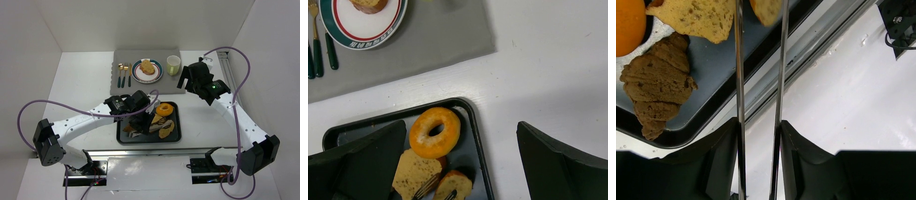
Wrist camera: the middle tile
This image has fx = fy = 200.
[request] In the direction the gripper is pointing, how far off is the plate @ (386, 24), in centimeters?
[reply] 28.0 centimeters.
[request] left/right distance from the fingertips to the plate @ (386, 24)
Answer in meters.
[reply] Left: 0.158 meters.
